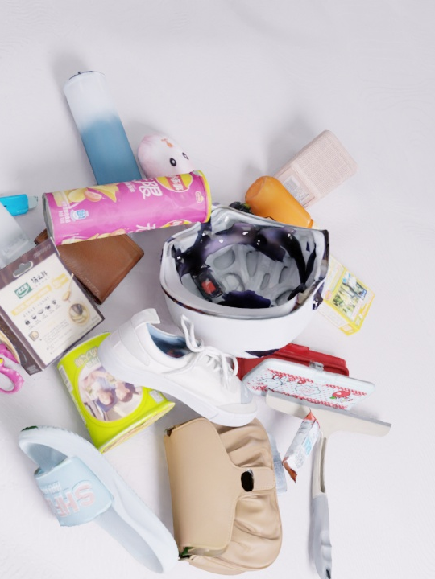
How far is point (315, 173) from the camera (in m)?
1.190
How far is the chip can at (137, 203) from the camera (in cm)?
96.6
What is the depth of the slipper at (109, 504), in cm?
84.9
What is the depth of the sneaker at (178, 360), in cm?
90.5
